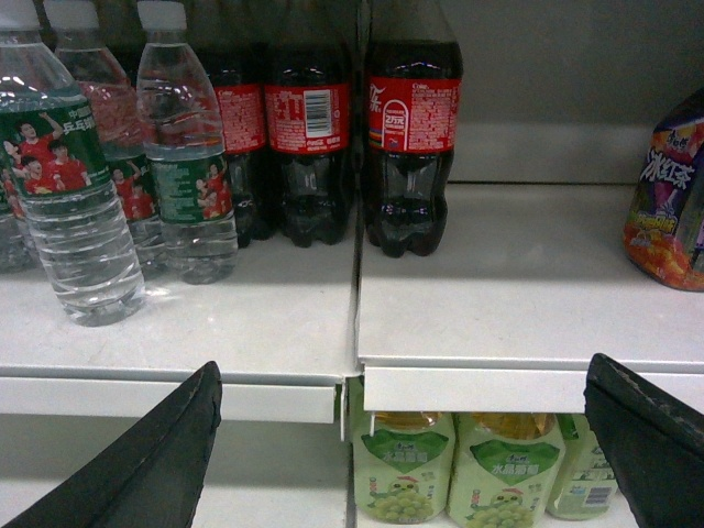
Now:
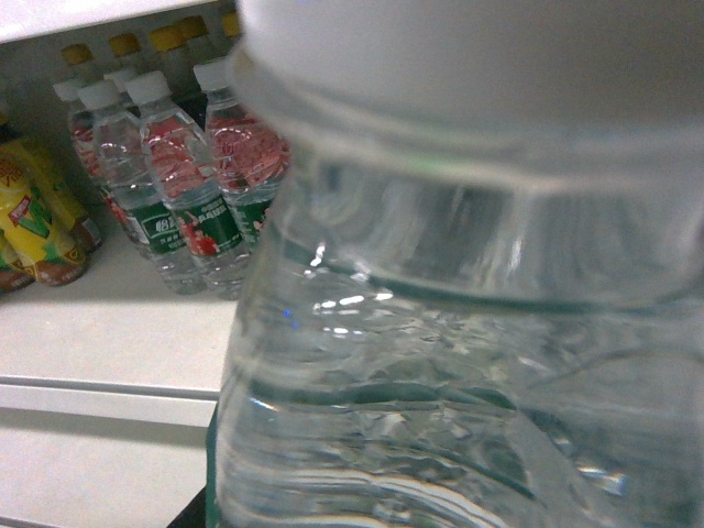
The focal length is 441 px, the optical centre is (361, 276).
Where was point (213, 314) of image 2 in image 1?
[34, 291]
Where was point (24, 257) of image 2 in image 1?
out of view
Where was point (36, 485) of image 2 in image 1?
out of view
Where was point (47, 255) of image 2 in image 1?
out of view
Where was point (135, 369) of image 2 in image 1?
out of view
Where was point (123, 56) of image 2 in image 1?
out of view
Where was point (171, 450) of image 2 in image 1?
out of view
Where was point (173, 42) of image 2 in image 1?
out of view
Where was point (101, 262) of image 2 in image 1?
out of view
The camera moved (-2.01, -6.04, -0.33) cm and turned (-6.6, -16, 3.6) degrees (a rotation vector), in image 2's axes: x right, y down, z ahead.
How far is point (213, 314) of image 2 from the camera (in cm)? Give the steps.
Same point in image 1: (34, 291)
Lens distortion: small
With the camera's turn undone = (34, 291) rotated by (6.6, 16, -3.6) degrees = (195, 255)
Parallax in y = 255 - 314 = -59 px
Pixels from centre = 255 - 276 = -21 px
Depth = (focal length * move down - pixels from centre * move ahead) / parallax = (441 * (-6.04) - (-21) * (-0.33)) / (-59) = (-2663.64 - 6.93) / (-59) = -2670.57 / (-59) = 45.3 cm
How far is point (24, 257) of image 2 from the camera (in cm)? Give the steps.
Same point in image 1: out of view, so can't triangulate
Depth by eye ≈ 52.9 cm
